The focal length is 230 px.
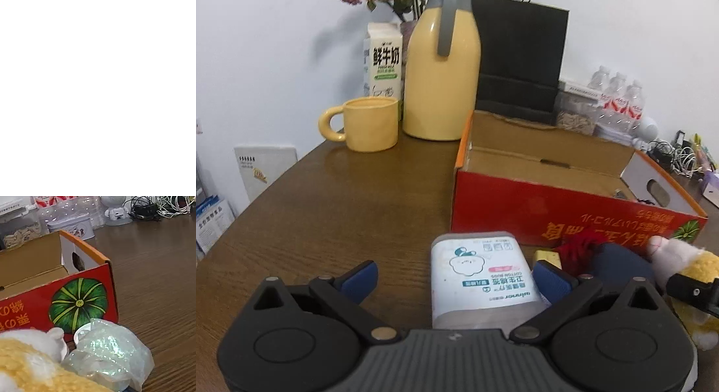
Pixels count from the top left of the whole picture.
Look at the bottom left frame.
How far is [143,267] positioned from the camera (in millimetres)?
373

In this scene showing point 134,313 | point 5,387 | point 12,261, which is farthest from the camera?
point 12,261

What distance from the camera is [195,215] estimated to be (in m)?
0.66

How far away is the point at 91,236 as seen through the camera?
598 millimetres

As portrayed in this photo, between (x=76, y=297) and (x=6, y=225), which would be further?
(x=6, y=225)

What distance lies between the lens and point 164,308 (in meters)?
0.26

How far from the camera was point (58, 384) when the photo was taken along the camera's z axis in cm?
8.6

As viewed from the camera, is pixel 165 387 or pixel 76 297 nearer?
pixel 165 387

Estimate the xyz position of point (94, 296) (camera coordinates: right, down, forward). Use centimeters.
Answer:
(-0.4, 0.2, 22.0)

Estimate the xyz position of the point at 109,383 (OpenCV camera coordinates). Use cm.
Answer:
(0.7, 4.5, 11.2)

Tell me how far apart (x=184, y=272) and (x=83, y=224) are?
0.33 meters

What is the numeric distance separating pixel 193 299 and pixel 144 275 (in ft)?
0.31

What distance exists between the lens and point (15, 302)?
0.20m

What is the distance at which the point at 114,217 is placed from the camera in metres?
0.69

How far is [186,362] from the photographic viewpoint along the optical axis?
0.18 metres

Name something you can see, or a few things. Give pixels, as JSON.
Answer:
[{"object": "crumpled clear plastic bag", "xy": [110, 357]}]

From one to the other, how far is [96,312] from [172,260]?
0.704ft

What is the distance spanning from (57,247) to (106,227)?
31.1cm
